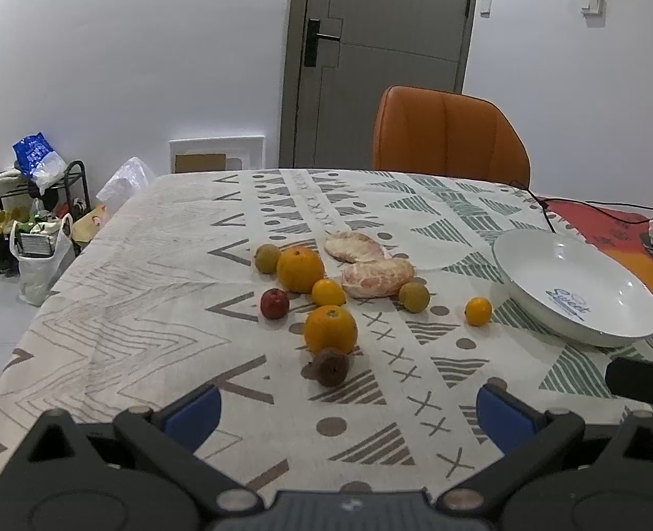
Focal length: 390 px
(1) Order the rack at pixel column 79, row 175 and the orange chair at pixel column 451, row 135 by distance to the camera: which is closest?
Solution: orange chair
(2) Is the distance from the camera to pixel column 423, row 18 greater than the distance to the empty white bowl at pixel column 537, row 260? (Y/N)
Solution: Y.
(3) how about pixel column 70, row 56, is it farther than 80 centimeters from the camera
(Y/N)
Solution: Y.
